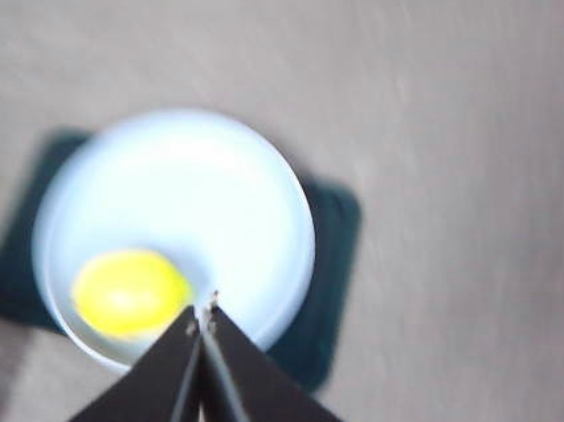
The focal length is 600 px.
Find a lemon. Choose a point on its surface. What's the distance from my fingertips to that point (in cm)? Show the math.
Where the fingertips would meet: pixel (207, 349), depth: about 12.3 cm
Lemon: pixel (129, 293), depth: about 37.9 cm
Forward = object depth - fingertip depth = 37.9 - 12.3 = 25.6 cm
Right of the fingertips: about -4.8 cm
Down from the fingertips: about 2.6 cm
Total distance = sqrt(forward^2 + right^2 + down^2) = sqrt(25.6^2 + (-4.8)^2 + 2.6^2) = 26.2 cm
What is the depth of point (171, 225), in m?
0.449
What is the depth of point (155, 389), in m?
0.091
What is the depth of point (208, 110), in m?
0.496
